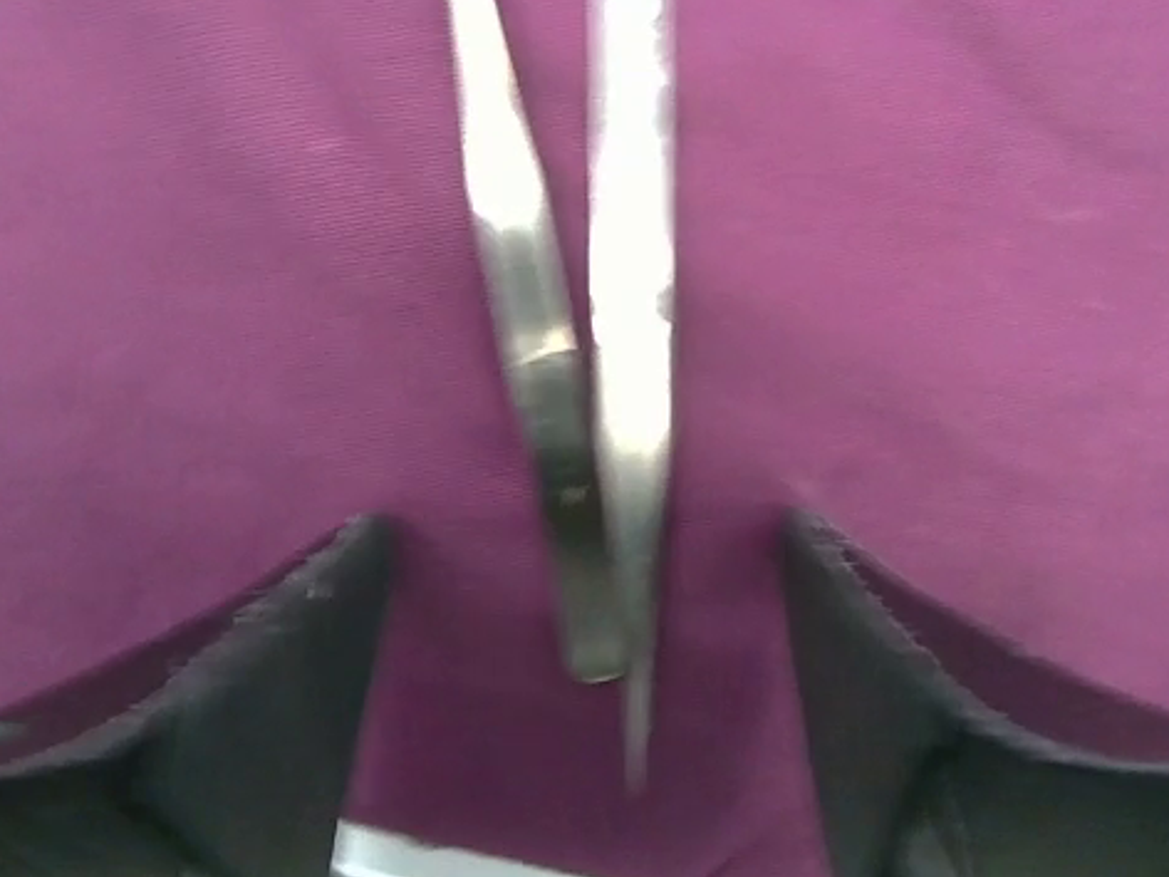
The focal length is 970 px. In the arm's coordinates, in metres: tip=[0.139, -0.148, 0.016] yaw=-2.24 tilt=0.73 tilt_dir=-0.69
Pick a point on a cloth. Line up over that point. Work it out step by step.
Cloth: pixel (1048, 53)
Where the gripper would land: (584, 534)
Gap right in the picture ≈ 0.070 m
Gap up in the picture ≈ 0.073 m
Picture right, in the arm's axes = (cos(yaw), sin(yaw)) = (cos(-2.24), sin(-2.24)) = (-0.620, -0.784)
Picture up, in the arm's axes = (-sin(yaw), cos(yaw)) = (0.784, -0.620)
Move = gap right × picture right + gap up × picture up = 0.070 × (-0.620, -0.784) + 0.073 × (0.784, -0.620) = (0.014, -0.100) m
Target = tip + move = (0.139, -0.148) + (0.014, -0.100) = (0.153, -0.248) m
Distance to move = √(0.014² + (-0.100)²) = 0.101 m
Already lined up (within 0.02 m)? 0.101 ≥ 0.02, so no
